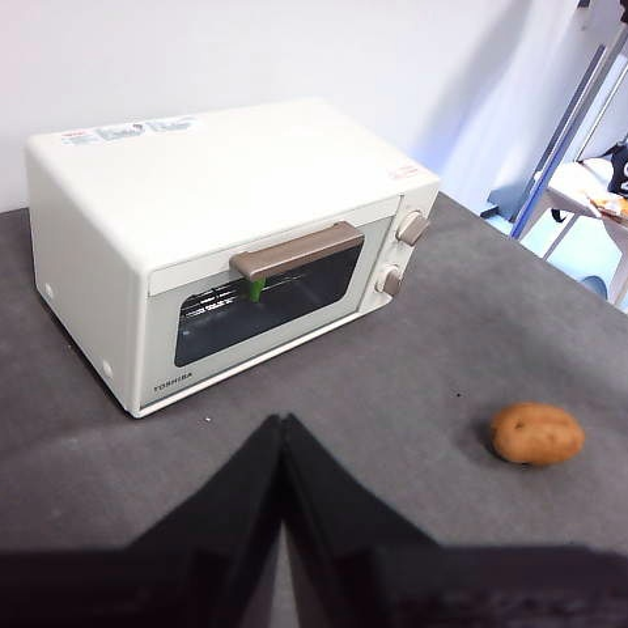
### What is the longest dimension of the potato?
91 mm or so.

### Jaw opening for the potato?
63 mm wide.

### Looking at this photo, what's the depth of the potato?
It's roughly 595 mm from the lens.

